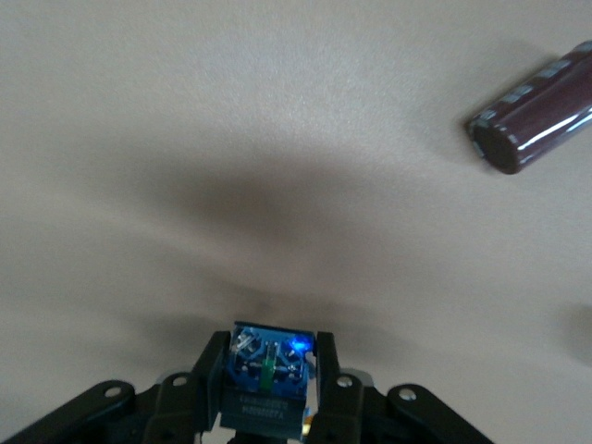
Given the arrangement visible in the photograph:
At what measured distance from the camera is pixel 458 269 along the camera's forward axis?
17.7 cm

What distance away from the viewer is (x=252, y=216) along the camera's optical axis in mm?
170

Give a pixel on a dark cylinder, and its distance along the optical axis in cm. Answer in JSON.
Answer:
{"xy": [536, 124], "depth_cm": 13.6}

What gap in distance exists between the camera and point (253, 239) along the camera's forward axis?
0.17 meters

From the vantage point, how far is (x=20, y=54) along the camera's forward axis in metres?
0.15

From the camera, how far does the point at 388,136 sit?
16.2cm

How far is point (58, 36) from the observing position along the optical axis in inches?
5.98

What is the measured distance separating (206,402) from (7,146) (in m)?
0.14

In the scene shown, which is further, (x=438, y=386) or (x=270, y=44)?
(x=438, y=386)

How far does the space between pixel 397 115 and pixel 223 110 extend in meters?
0.08

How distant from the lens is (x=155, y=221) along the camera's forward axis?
0.558 ft

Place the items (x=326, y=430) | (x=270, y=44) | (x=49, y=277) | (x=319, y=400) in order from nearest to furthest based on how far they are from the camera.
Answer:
(x=326, y=430)
(x=319, y=400)
(x=270, y=44)
(x=49, y=277)

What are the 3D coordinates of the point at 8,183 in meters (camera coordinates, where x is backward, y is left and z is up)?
(-0.165, 0.135, 0.019)

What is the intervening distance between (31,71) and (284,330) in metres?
0.16

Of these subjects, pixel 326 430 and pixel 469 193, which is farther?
pixel 469 193

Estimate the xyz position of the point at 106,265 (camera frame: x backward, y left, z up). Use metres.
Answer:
(-0.175, 0.094, -0.021)

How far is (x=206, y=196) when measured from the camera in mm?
168

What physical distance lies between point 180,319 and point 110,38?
13.3cm
